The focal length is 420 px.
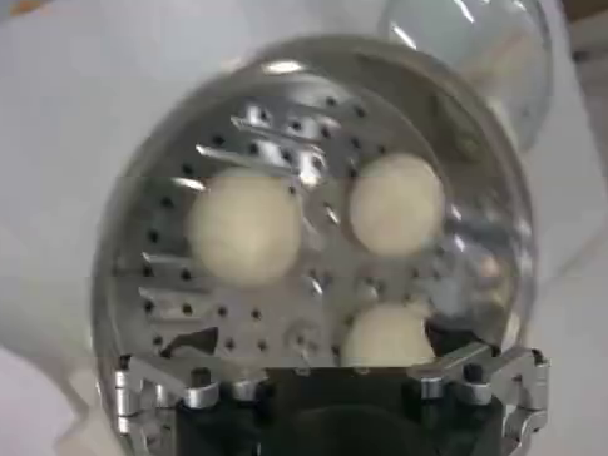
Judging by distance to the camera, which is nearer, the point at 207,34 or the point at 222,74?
the point at 222,74

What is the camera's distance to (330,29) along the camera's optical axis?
47.0cm

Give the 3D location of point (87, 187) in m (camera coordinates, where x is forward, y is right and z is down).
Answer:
(0.383, -0.200, -0.037)

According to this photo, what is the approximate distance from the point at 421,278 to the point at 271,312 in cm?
13.5

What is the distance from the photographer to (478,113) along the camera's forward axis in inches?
10.86

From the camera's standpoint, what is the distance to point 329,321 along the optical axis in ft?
1.067

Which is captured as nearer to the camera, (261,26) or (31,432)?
(31,432)

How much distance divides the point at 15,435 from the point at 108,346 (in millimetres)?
208

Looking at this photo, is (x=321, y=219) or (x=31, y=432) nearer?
(x=321, y=219)

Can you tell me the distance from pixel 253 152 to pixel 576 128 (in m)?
0.571

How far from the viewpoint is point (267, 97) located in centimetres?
28.3

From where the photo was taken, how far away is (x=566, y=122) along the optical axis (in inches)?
24.22

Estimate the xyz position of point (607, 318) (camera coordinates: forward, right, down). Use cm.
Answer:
(53.4, 39.7, 11.9)

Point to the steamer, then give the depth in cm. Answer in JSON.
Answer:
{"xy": [127, 285], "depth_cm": 26.2}

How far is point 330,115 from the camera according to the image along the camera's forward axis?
1.005ft

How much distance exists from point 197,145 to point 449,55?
0.405 metres

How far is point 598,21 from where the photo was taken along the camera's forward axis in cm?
124.2

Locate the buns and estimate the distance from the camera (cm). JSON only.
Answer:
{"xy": [247, 224], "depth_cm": 24.0}

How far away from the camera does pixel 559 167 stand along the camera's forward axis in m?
0.620
